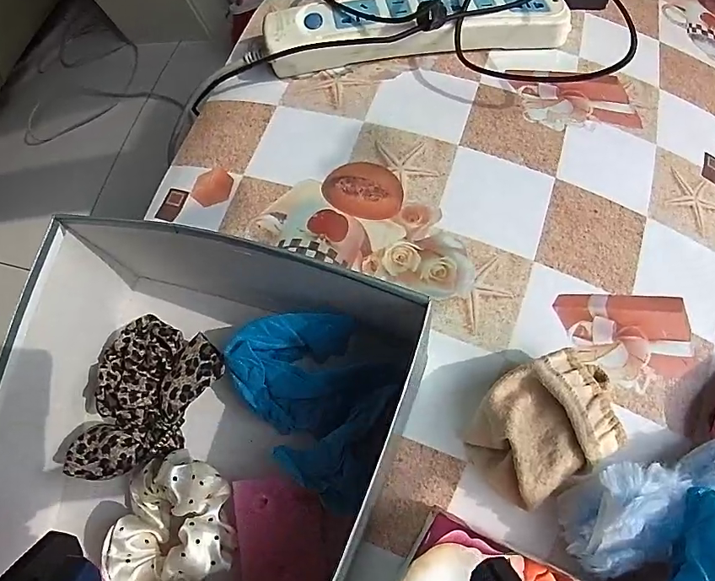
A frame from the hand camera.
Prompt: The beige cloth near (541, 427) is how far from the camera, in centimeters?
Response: Maybe 24 cm.

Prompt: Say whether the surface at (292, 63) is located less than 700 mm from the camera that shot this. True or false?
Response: true

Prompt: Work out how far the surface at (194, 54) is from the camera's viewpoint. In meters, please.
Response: The surface at (194, 54) sits about 1.15 m away.

